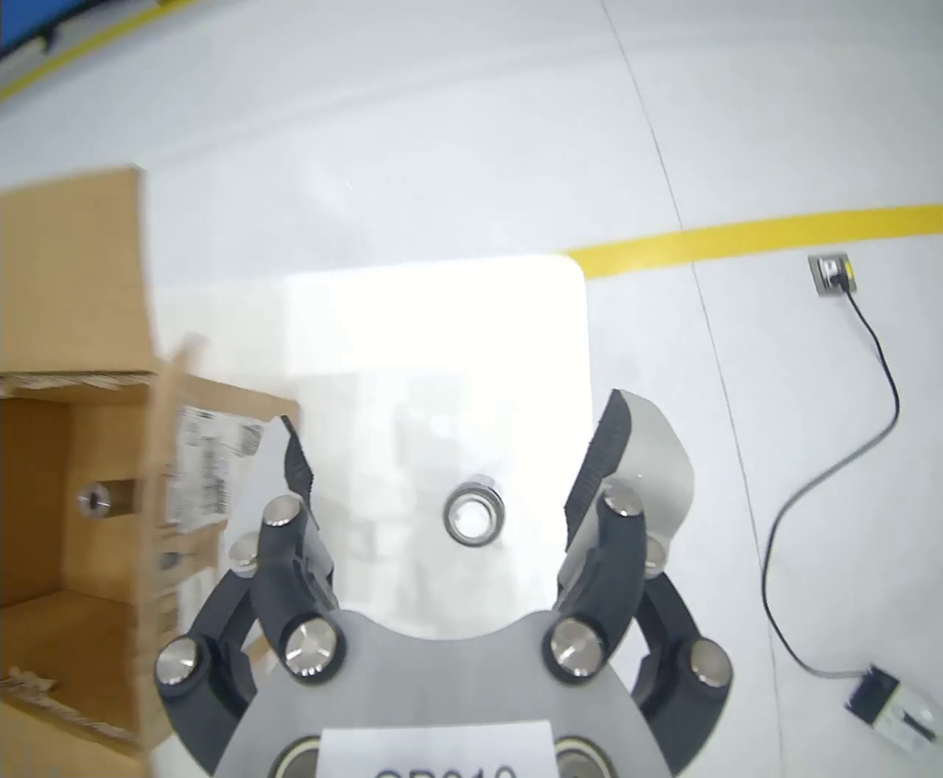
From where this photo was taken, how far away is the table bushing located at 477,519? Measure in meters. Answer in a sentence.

Along the camera's viewing axis, the table bushing located at 477,519 is 0.236 meters out.

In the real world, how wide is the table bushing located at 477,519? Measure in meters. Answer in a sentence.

Measured across, the table bushing located at 477,519 comes to 0.041 meters.

